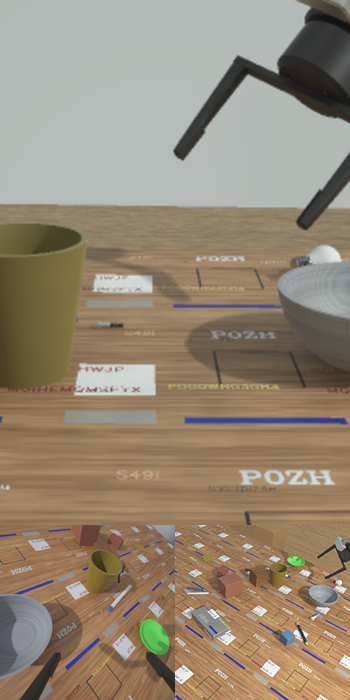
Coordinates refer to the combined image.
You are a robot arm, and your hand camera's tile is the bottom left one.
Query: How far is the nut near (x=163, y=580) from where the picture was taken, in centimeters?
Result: 35.2
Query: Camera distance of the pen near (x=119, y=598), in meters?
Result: 0.255
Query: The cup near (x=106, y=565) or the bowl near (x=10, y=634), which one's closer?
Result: bowl
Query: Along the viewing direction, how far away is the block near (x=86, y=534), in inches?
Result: 11.7
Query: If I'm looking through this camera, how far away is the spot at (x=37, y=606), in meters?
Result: 0.171
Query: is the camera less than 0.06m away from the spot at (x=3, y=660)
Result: no
